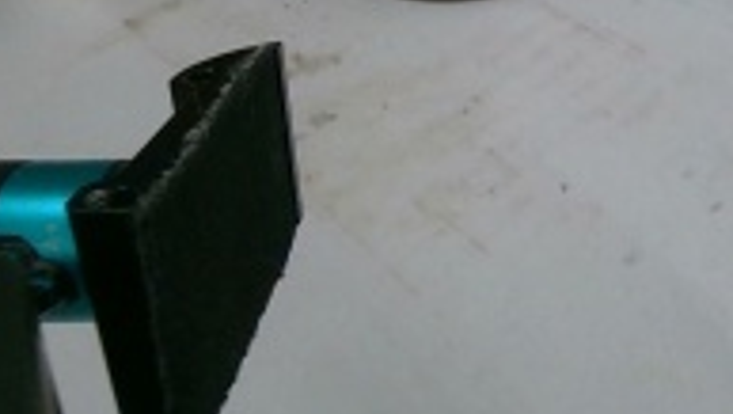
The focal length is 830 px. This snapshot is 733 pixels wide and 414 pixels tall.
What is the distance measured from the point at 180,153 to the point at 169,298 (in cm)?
1.5

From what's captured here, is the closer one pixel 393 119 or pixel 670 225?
pixel 670 225

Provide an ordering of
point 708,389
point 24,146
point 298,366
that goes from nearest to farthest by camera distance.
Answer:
point 708,389, point 298,366, point 24,146

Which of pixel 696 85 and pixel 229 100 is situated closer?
pixel 229 100

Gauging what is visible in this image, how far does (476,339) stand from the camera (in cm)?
21.1

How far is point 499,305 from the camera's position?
0.22 meters

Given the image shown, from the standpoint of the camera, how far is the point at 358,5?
316 millimetres

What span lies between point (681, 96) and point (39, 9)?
0.25 m

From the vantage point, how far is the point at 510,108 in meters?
0.27

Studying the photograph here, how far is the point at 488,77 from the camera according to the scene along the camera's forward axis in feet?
0.91

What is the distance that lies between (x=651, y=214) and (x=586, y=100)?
0.05 metres

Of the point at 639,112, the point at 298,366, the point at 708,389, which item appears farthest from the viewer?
the point at 639,112

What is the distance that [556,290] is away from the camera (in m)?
0.22

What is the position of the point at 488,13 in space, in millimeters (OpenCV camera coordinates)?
(46, -73, 303)

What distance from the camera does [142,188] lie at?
8.1 centimetres

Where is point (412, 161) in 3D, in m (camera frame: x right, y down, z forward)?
(0.015, -0.014, 0.257)

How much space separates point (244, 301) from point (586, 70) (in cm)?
20.5

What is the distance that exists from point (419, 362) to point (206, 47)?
0.15m

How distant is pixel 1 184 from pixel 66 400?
14.0 cm

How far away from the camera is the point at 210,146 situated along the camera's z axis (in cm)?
9.1

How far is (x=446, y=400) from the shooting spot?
20.2 centimetres

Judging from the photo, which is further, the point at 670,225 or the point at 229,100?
the point at 670,225

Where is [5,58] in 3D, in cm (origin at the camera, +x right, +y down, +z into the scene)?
(-12.8, -5.4, 32.0)
